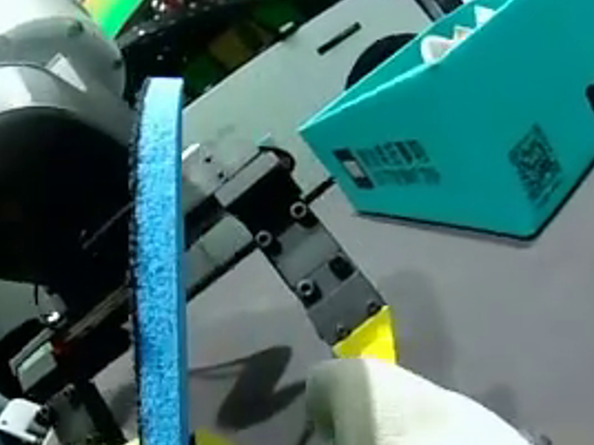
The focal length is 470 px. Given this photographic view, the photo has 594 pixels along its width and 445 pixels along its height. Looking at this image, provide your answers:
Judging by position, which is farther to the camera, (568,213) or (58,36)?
(568,213)

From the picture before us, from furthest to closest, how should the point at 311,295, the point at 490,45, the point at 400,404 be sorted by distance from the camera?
the point at 490,45, the point at 311,295, the point at 400,404

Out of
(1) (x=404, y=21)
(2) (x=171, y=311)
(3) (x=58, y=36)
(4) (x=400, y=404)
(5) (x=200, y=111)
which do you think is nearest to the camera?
(2) (x=171, y=311)

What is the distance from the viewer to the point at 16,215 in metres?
0.124

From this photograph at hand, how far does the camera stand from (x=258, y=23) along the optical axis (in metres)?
2.594

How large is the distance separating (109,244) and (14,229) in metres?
0.035

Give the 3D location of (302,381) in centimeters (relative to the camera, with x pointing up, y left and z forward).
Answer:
(-12.4, -0.8, 35.7)

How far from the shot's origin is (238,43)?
2.599 metres

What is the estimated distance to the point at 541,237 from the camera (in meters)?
0.304

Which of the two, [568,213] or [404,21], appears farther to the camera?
[404,21]

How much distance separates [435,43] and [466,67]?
34.5 centimetres

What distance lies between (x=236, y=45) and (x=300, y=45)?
0.371m

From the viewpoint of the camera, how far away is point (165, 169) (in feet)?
0.268

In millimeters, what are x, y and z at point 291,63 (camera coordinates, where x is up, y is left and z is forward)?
(915, -1, 2613)

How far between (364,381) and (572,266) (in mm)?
221

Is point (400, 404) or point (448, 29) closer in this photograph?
point (400, 404)

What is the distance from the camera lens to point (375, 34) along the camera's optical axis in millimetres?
2741

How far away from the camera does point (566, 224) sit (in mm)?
294

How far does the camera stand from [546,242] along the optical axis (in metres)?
0.295

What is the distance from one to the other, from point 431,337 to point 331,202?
1.744ft

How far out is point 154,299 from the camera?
0.243 feet

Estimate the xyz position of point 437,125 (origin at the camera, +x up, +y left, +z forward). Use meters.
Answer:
(0.071, -0.105, 0.329)

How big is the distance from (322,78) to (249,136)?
561mm
